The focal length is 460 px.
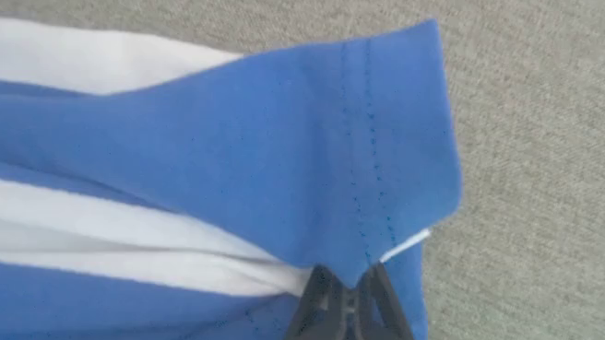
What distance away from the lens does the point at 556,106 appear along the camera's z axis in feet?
0.397

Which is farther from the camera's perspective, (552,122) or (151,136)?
(552,122)

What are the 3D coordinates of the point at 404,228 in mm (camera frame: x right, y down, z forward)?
(21, 12, 90)

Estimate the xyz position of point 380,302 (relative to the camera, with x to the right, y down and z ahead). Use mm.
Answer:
(15, 25, 83)

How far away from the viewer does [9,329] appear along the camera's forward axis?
9.0 cm

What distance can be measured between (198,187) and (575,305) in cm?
9.3

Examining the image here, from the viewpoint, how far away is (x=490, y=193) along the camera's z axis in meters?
0.113

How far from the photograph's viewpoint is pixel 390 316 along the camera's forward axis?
0.257 feet

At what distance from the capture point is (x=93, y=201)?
9.8cm

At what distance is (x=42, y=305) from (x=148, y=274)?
2.1cm

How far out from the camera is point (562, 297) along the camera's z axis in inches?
4.12

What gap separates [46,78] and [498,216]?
11.2cm

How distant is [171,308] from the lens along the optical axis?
0.093m

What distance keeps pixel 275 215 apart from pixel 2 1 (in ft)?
0.313

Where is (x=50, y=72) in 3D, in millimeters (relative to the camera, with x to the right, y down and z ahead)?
(-58, -22, 111)

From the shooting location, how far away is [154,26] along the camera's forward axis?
12.5cm

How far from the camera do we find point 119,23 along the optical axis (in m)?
0.125

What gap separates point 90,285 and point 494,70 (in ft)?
0.368

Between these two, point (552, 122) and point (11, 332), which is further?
point (552, 122)
